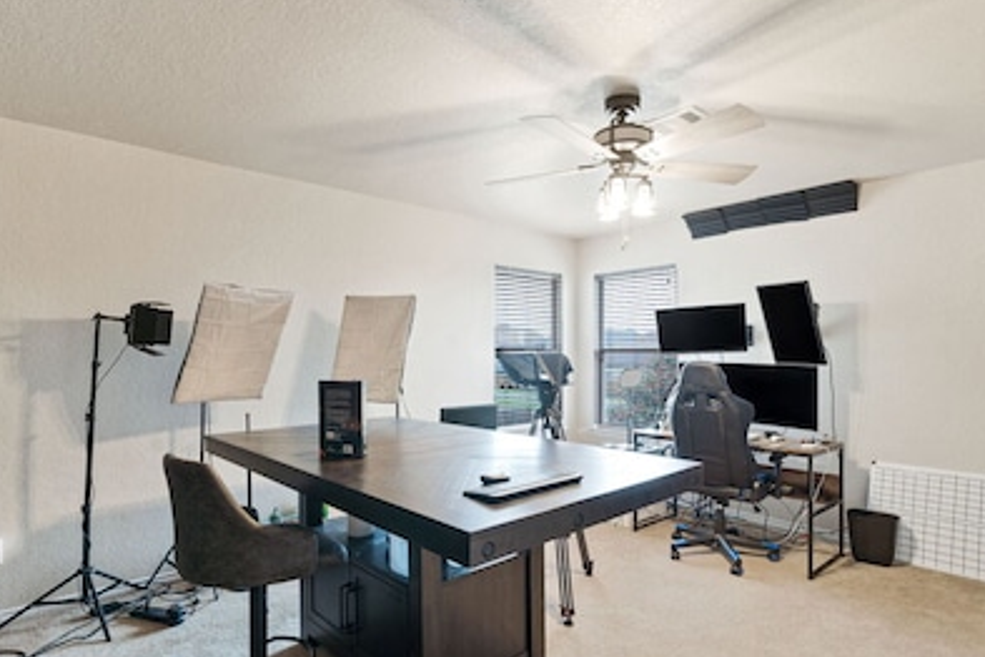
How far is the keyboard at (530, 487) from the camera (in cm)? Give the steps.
Edge pixels: (464, 497), (581, 478)
True size ≈ 31.7 cm
Size in the image = √((581 − 464)² + (497 − 478)²) = 119 px
Focal length ≈ 580 px
Distance from the camera = focal length × true size / size in the image = 580 × 31.7 / 119 = 154.5 cm
